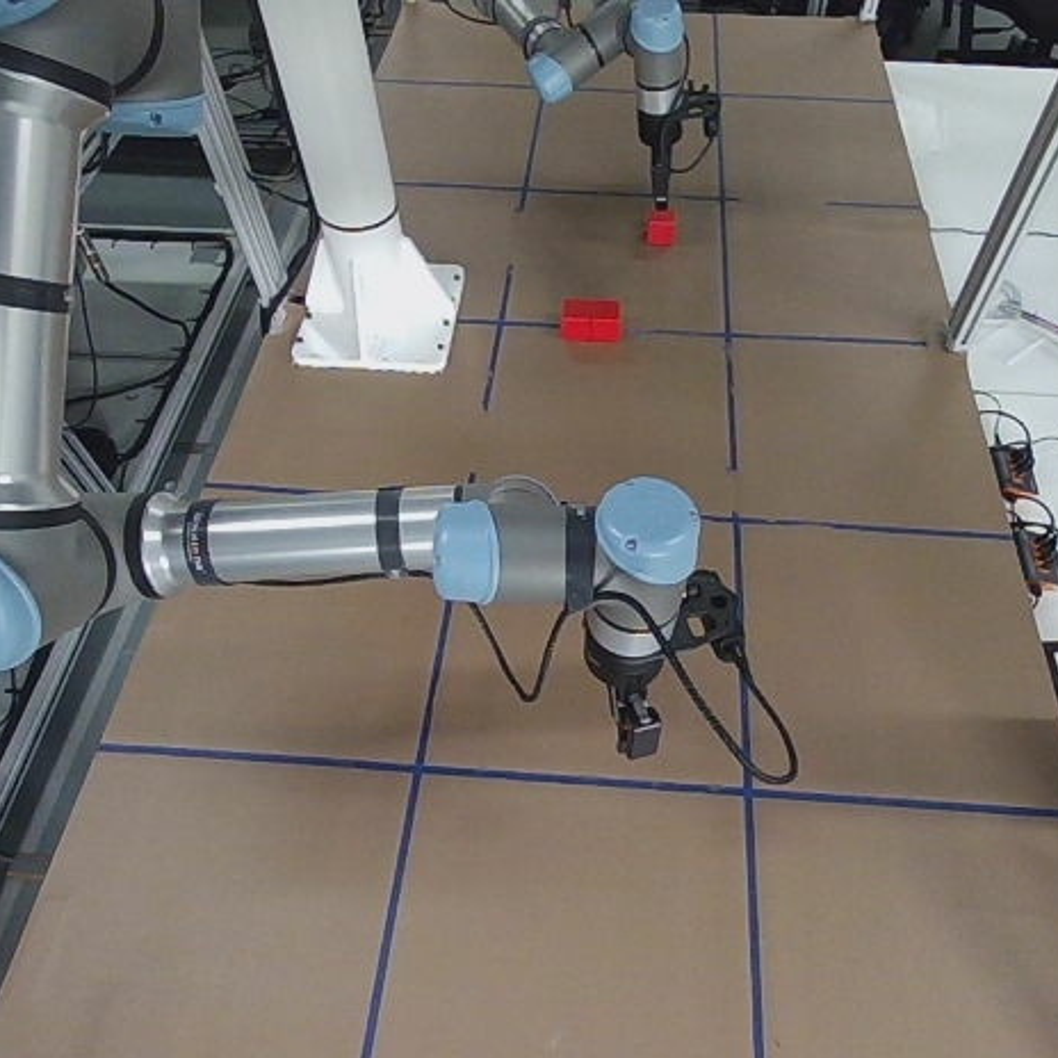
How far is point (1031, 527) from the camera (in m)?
1.31
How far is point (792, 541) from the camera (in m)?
1.22
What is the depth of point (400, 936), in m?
0.92
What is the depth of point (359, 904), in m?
0.94
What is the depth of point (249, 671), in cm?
109.8
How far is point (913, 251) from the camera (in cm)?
160.4
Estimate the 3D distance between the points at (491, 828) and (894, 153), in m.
1.60
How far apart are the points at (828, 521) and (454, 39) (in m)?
1.60
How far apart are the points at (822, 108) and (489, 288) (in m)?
0.95
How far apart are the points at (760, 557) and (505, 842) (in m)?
0.52
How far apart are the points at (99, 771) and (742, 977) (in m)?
0.79
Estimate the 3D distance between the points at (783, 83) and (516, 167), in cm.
69.7
